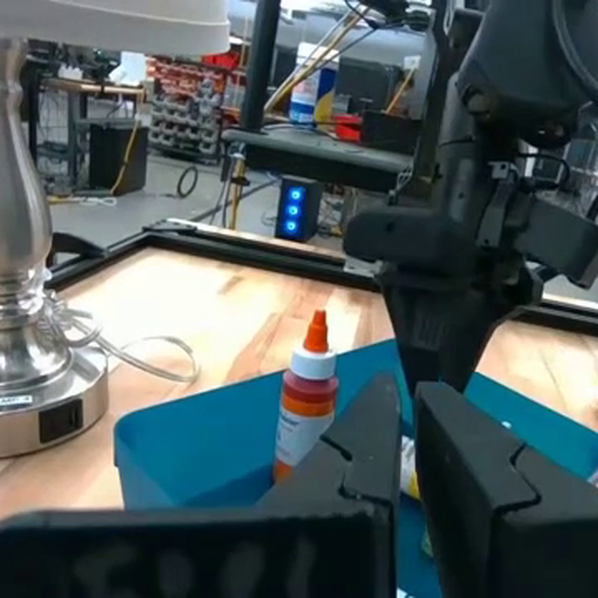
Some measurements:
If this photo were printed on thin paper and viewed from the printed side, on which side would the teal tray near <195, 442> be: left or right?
left
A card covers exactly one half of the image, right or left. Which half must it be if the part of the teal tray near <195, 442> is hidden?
left
